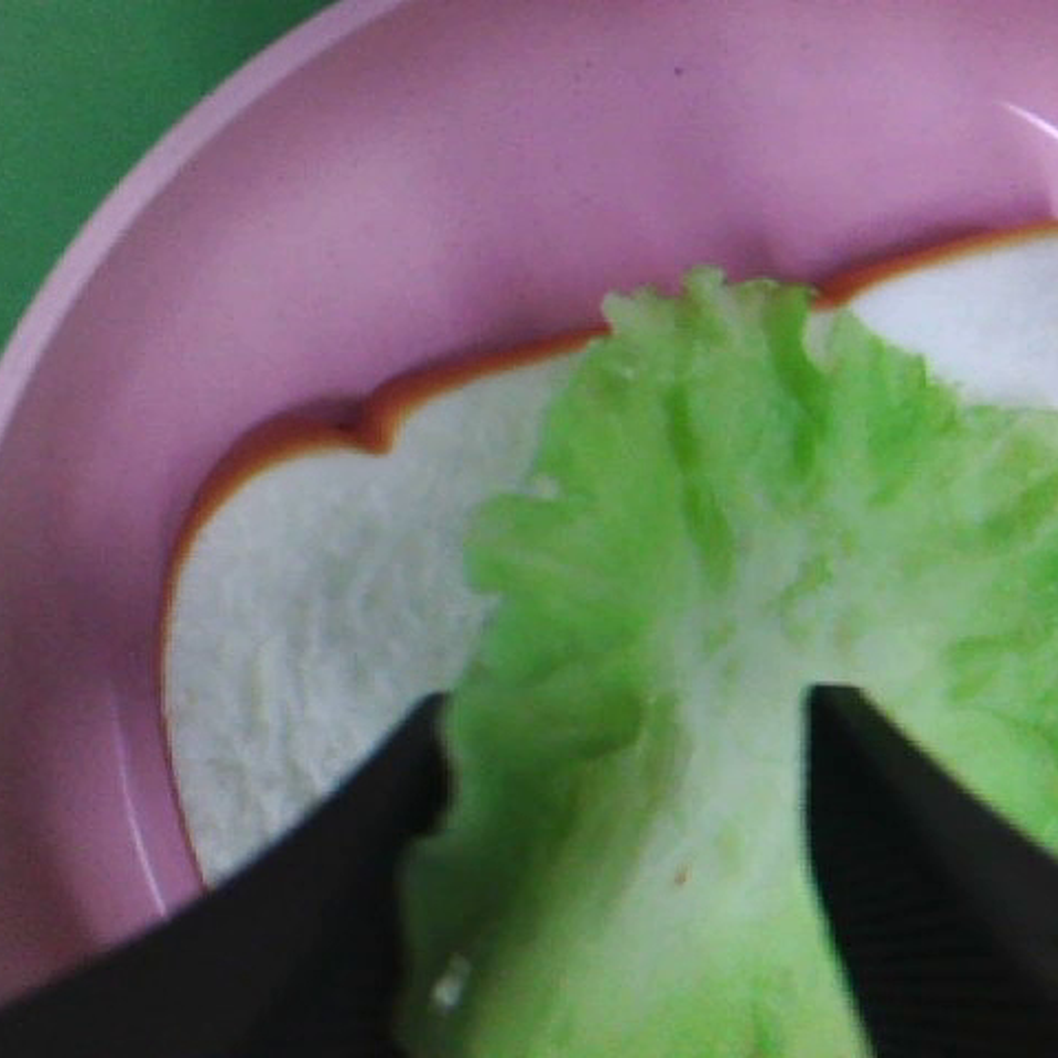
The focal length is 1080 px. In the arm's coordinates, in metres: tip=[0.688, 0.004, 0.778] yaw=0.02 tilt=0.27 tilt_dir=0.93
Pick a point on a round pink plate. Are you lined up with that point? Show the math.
Round pink plate: at (430, 177)
Spot straight below the gripper: (626, 748)
Error right in the picture ≈ -0.022 m
Error up in the picture ≈ 0.065 m
Picture right, in the arm's axes = (cos(yaw), sin(yaw)) = (cos(0.02), sin(0.02)) = (1.000, 0.020)
Picture up, in the arm's axes = (-sin(yaw), cos(yaw)) = (-0.020, 1.000)
Move = error right · picture right + error up · picture up = -0.022 · (1.000, 0.020) + 0.065 · (-0.020, 1.000) = (-0.023, 0.065) m
Target = tip + move = (0.688, 0.004) + (-0.023, 0.065) = (0.665, 0.069) m
Length of the move = √((-0.023)² + 0.065²) = 0.069 m
Lined up (within 0.02 m)? 0.069 ≥ 0.02, so no
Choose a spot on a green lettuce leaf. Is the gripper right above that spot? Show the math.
Green lettuce leaf: at (759, 512)
Spot straight below the gripper: (626, 748)
Error right in the picture ≈ 0.018 m
Error up in the picture ≈ 0.025 m
Picture right, in the arm's axes = (cos(yaw), sin(yaw)) = (cos(0.02), sin(0.02)) = (1.000, 0.020)
Picture up, in the arm's axes = (-sin(yaw), cos(yaw)) = (-0.020, 1.000)
Move = error right · picture right + error up · picture up = 0.018 · (1.000, 0.020) + 0.025 · (-0.020, 1.000) = (0.017, 0.025) m
Target = tip + move = (0.688, 0.004) + (0.017, 0.025) = (0.705, 0.029) m
Length of the move = √(0.017² + 0.025²) = 0.030 m
Lined up (within 0.02 m)? 0.030 ≥ 0.02, so no
